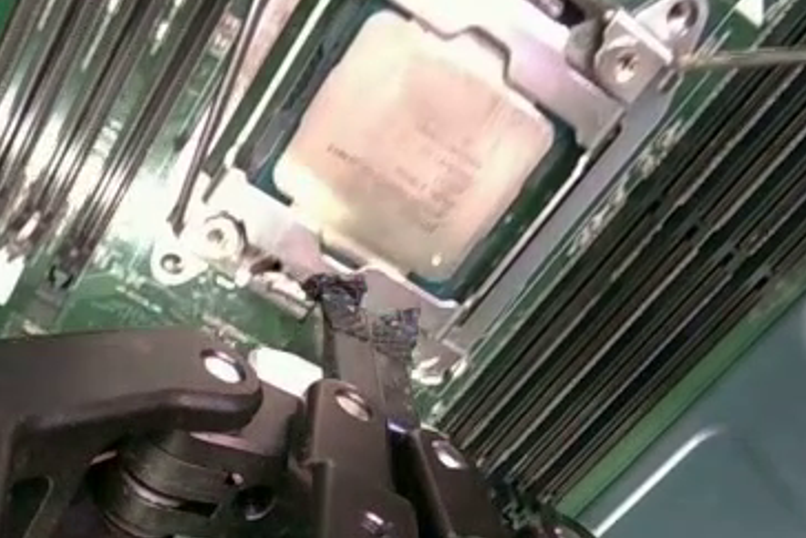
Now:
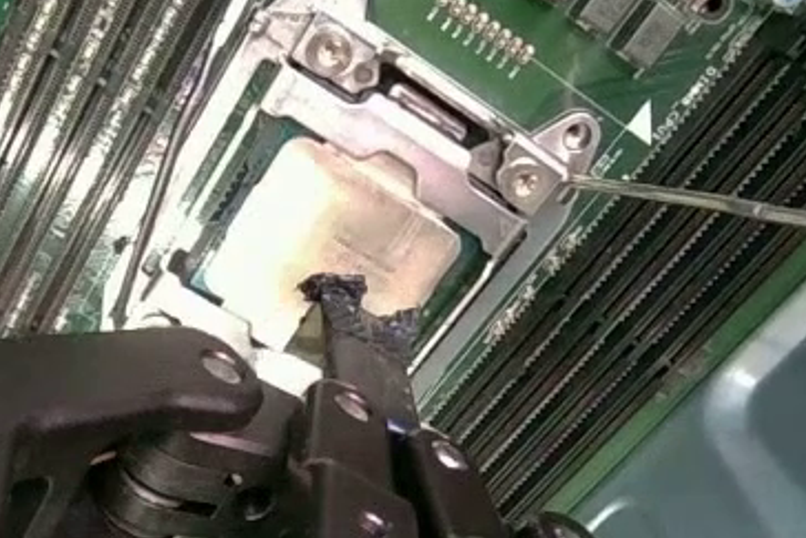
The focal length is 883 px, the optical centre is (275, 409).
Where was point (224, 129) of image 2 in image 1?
[300, 6]
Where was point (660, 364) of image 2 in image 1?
[761, 274]
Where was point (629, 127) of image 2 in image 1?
[739, 5]
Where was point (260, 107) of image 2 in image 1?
out of view
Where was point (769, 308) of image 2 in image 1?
out of view
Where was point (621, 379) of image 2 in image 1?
[714, 294]
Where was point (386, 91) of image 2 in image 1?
out of view
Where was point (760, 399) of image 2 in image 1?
out of view
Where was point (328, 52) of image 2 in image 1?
out of view
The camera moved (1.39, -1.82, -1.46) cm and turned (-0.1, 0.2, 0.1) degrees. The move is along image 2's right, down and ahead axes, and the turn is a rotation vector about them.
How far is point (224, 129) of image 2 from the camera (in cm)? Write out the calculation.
Match in image 1: (300, 6)
Lens distortion: small
Corrected for the turn = (300, 6) rotated by (0.1, -0.2, -0.1) degrees = (296, 4)
Disparity in y = 4 − 129 = -125 px
Pixels from centre = 4 − 409 = -405 px
Depth = (focal length × move down − pixels from centre × move ahead) ÷ disparity = (883 × (-1.82) − (-405) × (-1.46)) ÷ (-125) = (-1607.06 − 591.3) ÷ (-125) = -2198.36 ÷ (-125) = 17.6 cm
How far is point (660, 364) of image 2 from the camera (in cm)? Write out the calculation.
Match in image 1: (761, 274)
Lens distortion: small
Corrected for the turn = (761, 274) rotated by (0.1, -0.2, -0.1) degrees = (757, 272)
Disparity in x = 757 − 660 = 97 px
Pixels from centre = 757 − 275 = 482 px
Depth = (focal length × move right − pixels from centre × move ahead) ÷ disparity = (883 × 1.39 − 482 × (-1.46)) ÷ 97 = (1227.37 − (-703.72)) ÷ 97 = 1931.09 ÷ 97 = 19.9 cm
